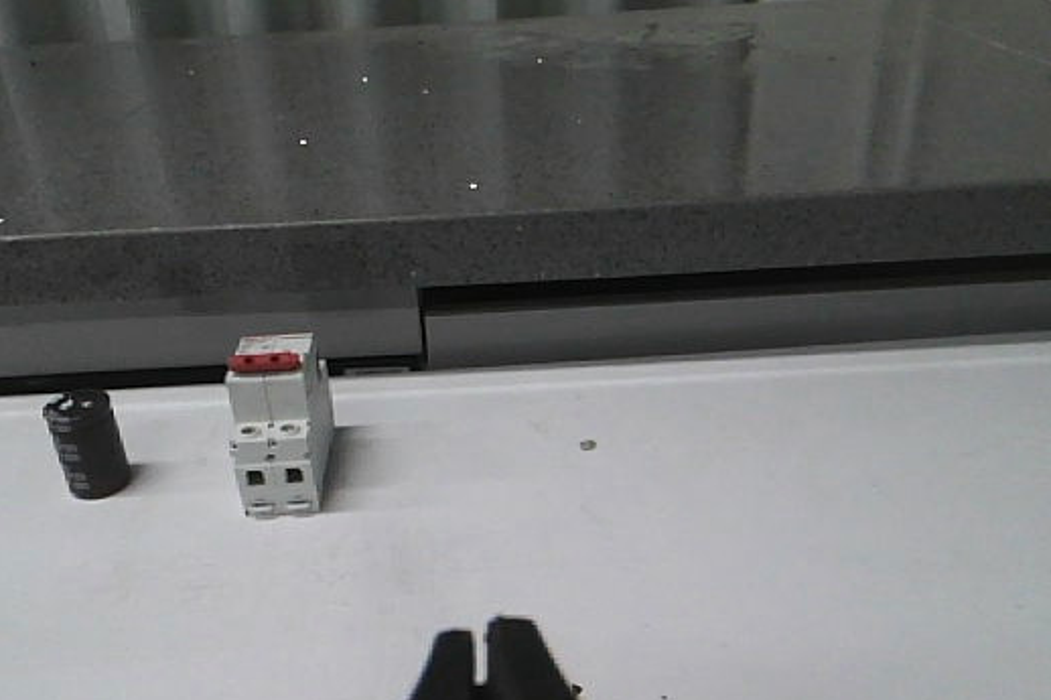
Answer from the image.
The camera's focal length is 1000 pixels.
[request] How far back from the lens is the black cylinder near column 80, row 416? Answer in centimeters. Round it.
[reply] About 46 cm.
